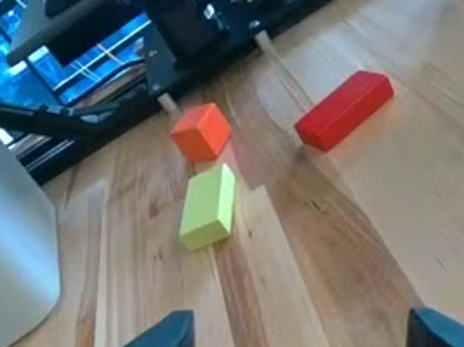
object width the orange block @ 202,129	4.2 cm.
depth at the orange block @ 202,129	40.3 cm.
